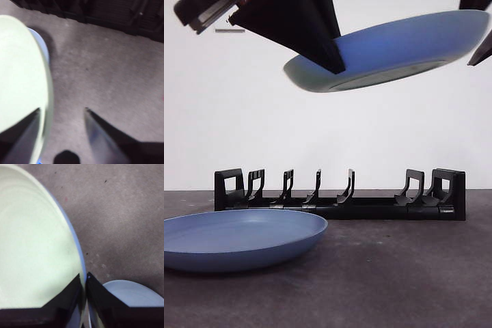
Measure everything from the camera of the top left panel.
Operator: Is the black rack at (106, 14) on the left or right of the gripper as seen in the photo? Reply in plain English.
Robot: In this image, the black rack at (106, 14) sits on the gripper's right.
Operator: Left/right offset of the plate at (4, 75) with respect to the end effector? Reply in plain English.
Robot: Seen from the wrist camera, the plate at (4, 75) is offset from the fingertips by 3.4 inches left.
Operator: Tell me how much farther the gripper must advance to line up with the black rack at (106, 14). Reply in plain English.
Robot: For the fingertips to be even with the black rack at (106, 14), the arm must advance 9.8 inches.
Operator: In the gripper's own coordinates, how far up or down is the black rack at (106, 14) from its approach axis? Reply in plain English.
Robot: The up/down move of the end effector in its own frame that lines it up with the black rack at (106, 14) is 3.4 inches up.
